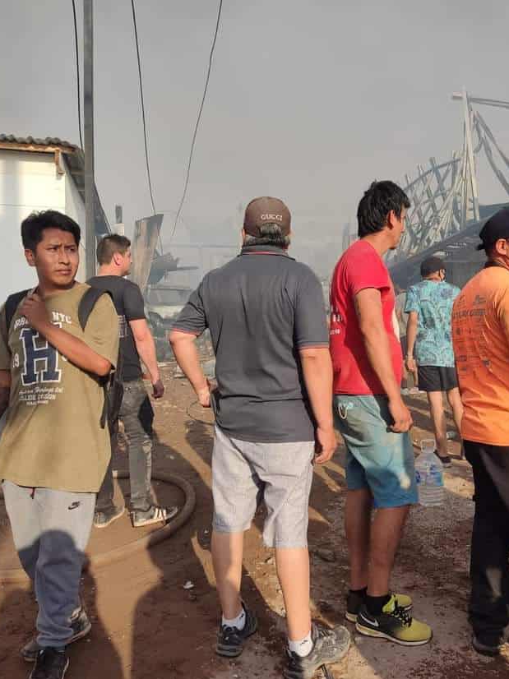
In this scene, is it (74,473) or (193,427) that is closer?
(74,473)

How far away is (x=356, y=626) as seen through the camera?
271 cm

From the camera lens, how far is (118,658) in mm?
2579

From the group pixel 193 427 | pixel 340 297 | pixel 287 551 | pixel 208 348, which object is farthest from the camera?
pixel 208 348

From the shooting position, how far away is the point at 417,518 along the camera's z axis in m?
4.19

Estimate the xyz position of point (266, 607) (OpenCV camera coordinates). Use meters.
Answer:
(0.07, 1.59, 2.97)

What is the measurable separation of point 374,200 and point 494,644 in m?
2.37

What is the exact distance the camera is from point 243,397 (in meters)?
2.43

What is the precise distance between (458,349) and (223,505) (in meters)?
1.47

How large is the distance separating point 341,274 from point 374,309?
0.32m

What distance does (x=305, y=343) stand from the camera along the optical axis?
7.59 ft

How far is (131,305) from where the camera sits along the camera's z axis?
13.4 feet

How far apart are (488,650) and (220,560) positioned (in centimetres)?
141

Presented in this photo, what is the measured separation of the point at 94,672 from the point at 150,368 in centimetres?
219

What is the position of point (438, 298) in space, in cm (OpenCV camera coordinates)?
(196, -43, 540)

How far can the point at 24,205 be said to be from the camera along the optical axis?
8186 mm

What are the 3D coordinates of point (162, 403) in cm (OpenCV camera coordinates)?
(-184, 128, 1019)

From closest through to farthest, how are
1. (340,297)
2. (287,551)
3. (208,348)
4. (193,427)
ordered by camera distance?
(287,551) → (340,297) → (193,427) → (208,348)

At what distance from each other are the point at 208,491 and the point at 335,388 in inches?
112

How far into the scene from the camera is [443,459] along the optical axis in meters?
5.32

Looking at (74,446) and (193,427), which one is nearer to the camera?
(74,446)

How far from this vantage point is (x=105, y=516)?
4356 mm

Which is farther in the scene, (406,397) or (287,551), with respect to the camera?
(406,397)
